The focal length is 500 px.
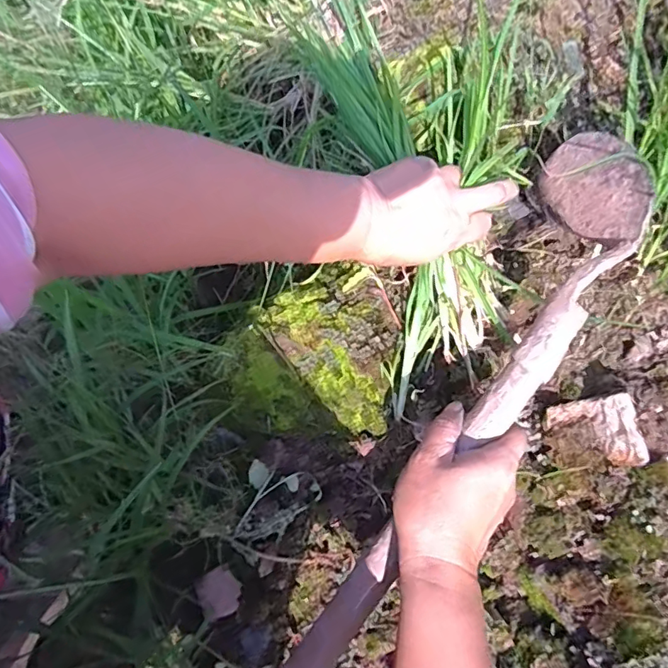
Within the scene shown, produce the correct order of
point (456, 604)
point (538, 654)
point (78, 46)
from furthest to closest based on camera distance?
point (78, 46) → point (538, 654) → point (456, 604)

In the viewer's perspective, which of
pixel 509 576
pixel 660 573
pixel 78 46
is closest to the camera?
pixel 660 573

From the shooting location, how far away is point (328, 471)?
53.9 cm

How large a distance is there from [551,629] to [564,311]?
25.4 cm

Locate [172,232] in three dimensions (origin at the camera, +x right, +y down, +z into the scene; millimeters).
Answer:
(-91, -57, 284)

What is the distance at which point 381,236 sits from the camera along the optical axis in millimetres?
362

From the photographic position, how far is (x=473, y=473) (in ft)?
1.003

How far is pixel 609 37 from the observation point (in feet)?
1.505

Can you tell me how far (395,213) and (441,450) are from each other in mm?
171

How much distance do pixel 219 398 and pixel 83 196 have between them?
271 mm

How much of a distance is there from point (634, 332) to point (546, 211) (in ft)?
0.395

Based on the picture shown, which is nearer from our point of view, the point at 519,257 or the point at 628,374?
the point at 628,374

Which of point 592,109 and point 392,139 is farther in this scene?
point 592,109

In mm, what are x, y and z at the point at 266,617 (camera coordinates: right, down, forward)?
(-72, 304, 527)

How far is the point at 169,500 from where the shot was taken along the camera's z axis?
1.681ft

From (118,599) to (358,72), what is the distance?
61.1cm

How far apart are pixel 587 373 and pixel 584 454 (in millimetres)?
69

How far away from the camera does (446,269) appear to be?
0.399 metres

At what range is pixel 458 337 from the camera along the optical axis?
1.325ft

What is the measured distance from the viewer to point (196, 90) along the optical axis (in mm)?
588

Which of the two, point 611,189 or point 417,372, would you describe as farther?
point 417,372

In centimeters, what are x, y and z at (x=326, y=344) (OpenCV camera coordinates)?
(-0.6, 1.0, 44.8)

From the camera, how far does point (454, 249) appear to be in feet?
1.291
